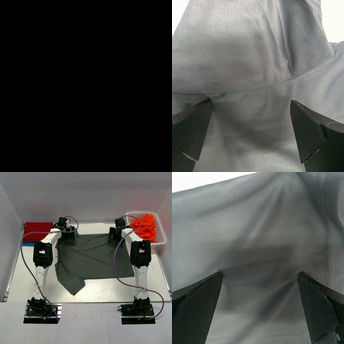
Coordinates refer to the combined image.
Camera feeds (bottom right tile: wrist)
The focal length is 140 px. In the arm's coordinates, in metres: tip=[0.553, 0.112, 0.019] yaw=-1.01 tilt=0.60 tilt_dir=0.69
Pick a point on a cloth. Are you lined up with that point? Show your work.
Cloth: pixel (258, 224)
Going straight down, the gripper lands at: (259, 276)
Offset right in the picture ≈ 0.000 m
Offset up in the picture ≈ 0.052 m
Picture right, in the arm's axes = (cos(yaw), sin(yaw)) = (cos(-1.01), sin(-1.01)) = (0.532, -0.847)
Picture up, in the arm's axes = (-sin(yaw), cos(yaw)) = (0.847, 0.532)
Move = offset right * picture right + offset up * picture up = 0.000 * (0.532, -0.847) + 0.052 * (0.847, 0.532) = (0.044, 0.028) m
Target = tip + move = (0.553, 0.112) + (0.044, 0.028) = (0.597, 0.140) m
Distance to move = sqrt(0.044^2 + 0.028^2) = 0.052 m
Lined up (within 0.02 m)? 0.052 >= 0.02, so no
